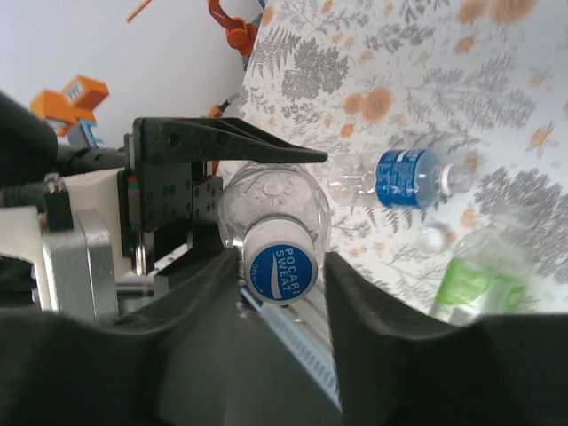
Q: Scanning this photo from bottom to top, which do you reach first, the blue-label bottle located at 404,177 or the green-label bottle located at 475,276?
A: the green-label bottle
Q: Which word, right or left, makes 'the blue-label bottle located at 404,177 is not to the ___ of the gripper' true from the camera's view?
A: left
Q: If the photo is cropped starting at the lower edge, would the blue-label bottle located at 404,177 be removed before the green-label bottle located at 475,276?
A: no
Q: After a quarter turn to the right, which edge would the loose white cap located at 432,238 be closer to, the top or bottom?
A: bottom
